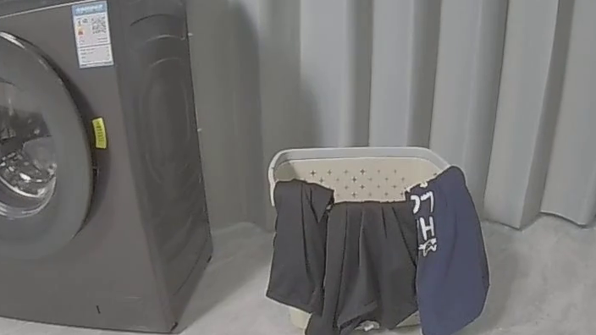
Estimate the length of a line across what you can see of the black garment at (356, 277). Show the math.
Real size ≈ 18.2 cm
Opposite edges: (322, 277), (415, 277)
Size in pixels = 415 − 322 = 93 px
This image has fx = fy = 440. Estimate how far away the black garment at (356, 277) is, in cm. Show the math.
Depth = focal length × real size ÷ size in pixels = 440 × 18.2 ÷ 93 = 86.1 cm
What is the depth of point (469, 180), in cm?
131.9
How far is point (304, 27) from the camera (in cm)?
121.0
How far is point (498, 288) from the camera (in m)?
1.107
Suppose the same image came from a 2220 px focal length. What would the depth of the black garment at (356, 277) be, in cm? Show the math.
Depth = focal length × real size ÷ size in pixels = 2220 × 18.2 ÷ 93 = 434.5 cm
